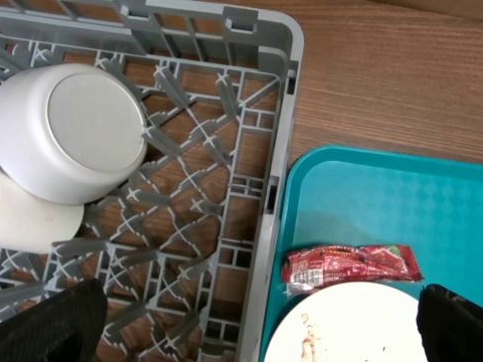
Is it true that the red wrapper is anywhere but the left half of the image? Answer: yes
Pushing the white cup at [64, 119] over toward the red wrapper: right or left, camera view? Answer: right
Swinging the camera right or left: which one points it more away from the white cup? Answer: right
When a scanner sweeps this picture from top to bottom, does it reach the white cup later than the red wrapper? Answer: no
